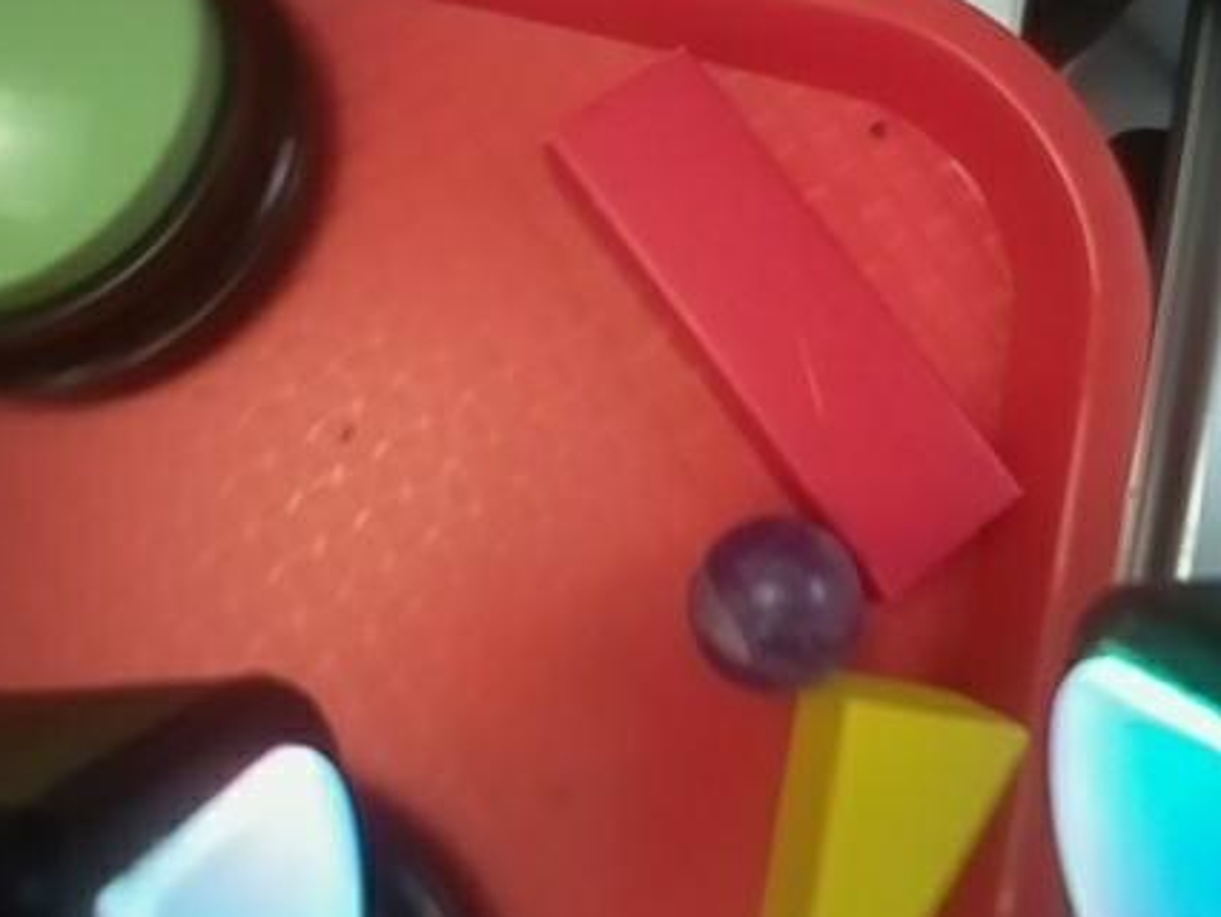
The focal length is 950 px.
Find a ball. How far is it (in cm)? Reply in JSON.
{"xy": [775, 603], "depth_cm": 13.5}
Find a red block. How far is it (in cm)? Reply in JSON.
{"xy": [781, 362], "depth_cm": 15.0}
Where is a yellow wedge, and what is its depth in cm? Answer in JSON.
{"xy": [867, 855], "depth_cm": 12.5}
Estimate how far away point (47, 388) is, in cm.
14.4
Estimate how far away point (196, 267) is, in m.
0.143
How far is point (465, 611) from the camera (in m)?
0.153
